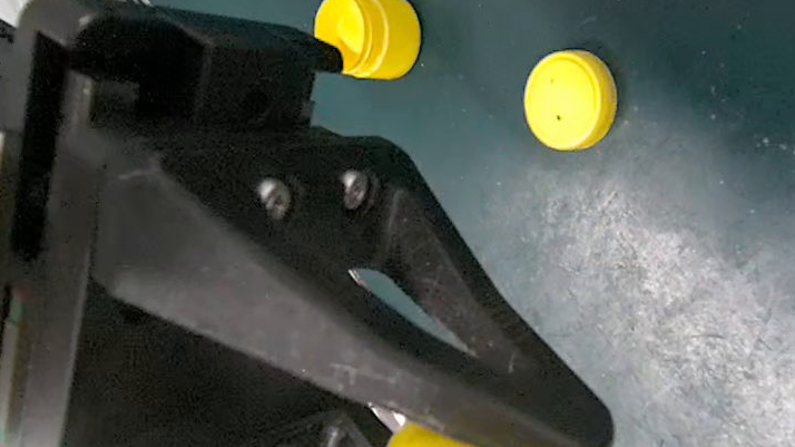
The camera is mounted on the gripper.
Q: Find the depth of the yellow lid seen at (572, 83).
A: ~26.9 cm
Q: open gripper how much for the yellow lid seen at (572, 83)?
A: ~3.3 cm
